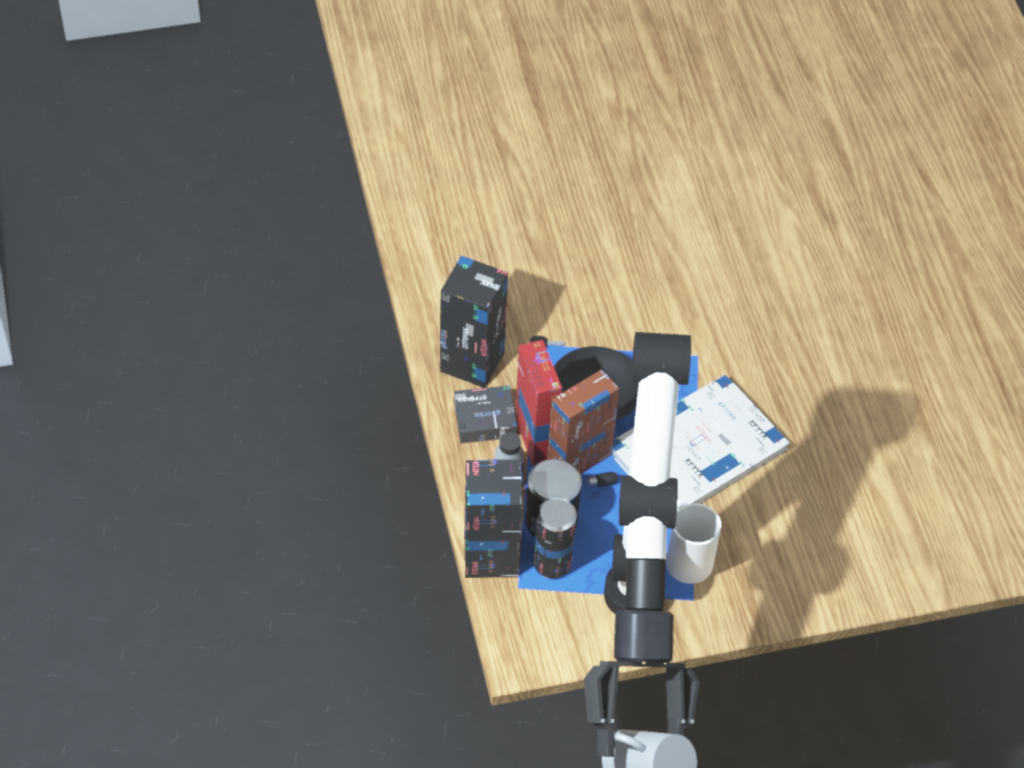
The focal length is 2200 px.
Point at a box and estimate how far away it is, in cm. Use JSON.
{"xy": [473, 321], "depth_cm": 313.0}
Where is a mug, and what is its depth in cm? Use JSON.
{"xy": [650, 751], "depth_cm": 265.3}
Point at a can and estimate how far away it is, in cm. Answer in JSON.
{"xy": [554, 538], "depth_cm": 296.8}
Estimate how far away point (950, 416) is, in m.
3.246
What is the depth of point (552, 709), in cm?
369.6
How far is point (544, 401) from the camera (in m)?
3.044
